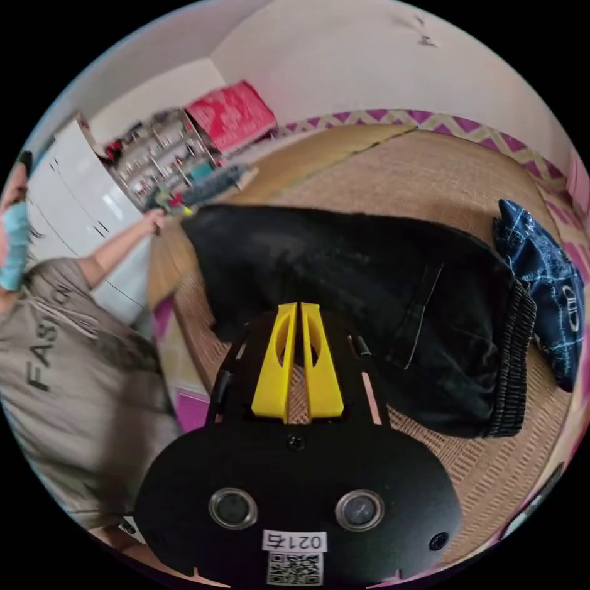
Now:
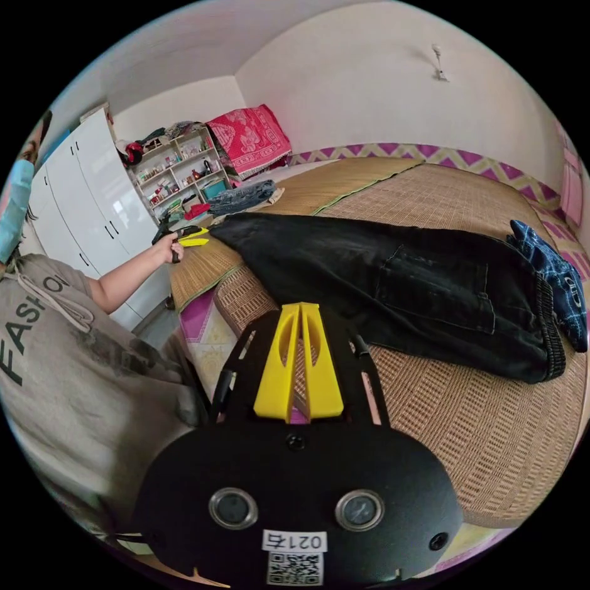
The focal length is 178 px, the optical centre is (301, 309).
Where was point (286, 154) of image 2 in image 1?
[271, 127]
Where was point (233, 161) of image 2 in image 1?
[215, 141]
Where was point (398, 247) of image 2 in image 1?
[335, 242]
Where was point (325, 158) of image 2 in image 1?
[311, 127]
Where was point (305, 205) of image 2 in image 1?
[269, 189]
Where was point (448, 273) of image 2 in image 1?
[382, 275]
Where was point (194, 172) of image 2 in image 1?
[177, 158]
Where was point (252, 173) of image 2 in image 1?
[236, 150]
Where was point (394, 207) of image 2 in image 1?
[358, 185]
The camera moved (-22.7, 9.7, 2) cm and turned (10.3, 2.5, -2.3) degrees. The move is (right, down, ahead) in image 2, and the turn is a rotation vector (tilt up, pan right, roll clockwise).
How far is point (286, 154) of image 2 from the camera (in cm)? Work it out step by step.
Match in image 1: (271, 127)
Lens distortion: too large to triangulate
Depth ~ 255.9 cm
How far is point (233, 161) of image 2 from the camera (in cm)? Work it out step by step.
Match in image 1: (215, 141)
Lens distortion: too large to triangulate
Depth ~ 220.6 cm
